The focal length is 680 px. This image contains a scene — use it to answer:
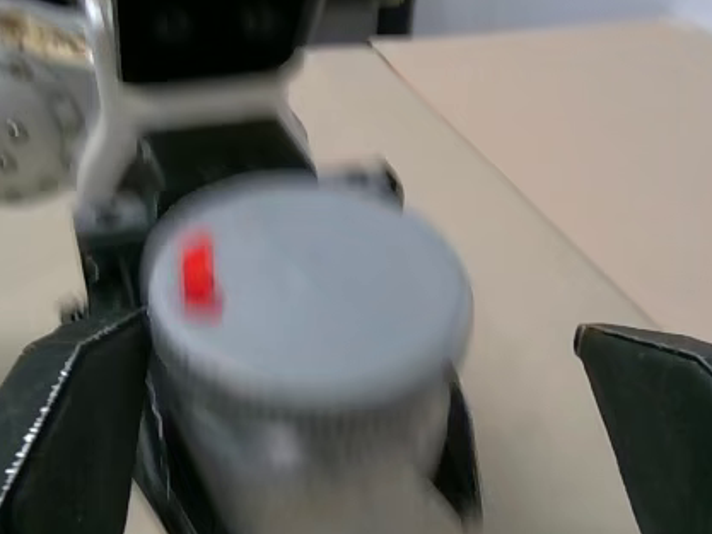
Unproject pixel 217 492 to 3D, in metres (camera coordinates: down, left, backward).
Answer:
(0.035, 0.021, -0.102)

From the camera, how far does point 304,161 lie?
0.158 metres

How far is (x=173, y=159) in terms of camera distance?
14.9 cm

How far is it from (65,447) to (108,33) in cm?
9.4

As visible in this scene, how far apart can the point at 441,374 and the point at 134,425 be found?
0.041m

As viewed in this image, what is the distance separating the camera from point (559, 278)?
40.5cm

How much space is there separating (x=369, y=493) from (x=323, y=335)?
0.097 ft

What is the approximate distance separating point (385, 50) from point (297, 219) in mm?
600

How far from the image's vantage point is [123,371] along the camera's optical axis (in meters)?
0.084

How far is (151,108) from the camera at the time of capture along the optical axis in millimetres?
149

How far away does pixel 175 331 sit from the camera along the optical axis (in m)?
0.087

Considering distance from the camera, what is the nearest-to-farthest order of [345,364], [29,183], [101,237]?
[345,364] → [101,237] → [29,183]

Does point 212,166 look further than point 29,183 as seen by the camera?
No

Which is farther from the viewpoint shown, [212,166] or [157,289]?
[212,166]

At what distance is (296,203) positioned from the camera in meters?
0.109

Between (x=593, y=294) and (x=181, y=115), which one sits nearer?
(x=181, y=115)

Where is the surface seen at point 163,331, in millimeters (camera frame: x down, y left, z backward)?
(9, 26, -88)

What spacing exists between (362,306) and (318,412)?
1.7 cm

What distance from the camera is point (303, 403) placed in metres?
0.080

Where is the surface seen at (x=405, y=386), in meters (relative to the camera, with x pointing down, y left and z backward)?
(0.015, -0.006, -0.084)

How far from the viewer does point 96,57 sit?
0.141 meters

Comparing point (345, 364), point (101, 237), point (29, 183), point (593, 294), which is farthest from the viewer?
point (593, 294)

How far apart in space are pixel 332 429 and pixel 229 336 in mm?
17
